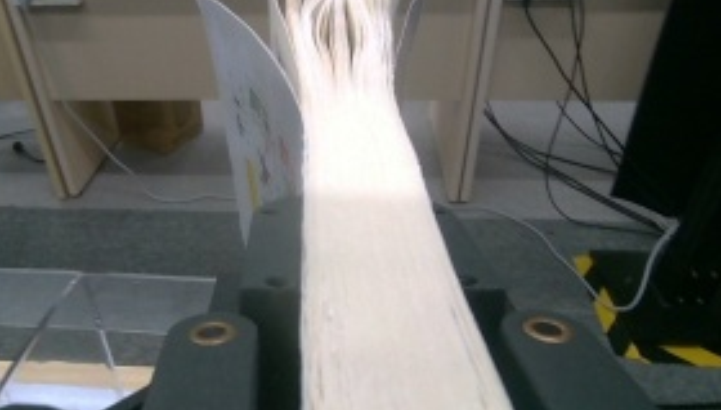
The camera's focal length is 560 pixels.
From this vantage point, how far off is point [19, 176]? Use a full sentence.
Point [19, 176] is at a depth of 6 feet.
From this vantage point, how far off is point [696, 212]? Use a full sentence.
Point [696, 212] is at a depth of 4 feet.
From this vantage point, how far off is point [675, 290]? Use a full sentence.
Point [675, 290] is at a depth of 4 feet.
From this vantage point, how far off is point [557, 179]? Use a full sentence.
Point [557, 179] is at a depth of 6 feet.
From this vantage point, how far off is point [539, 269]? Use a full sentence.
Point [539, 269] is at a depth of 5 feet.
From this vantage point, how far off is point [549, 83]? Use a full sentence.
Point [549, 83] is at a depth of 5 feet.
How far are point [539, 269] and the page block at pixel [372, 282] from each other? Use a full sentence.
Measured in 3D, the distance from point [539, 269] to the page block at pixel [372, 282] is 5 feet.
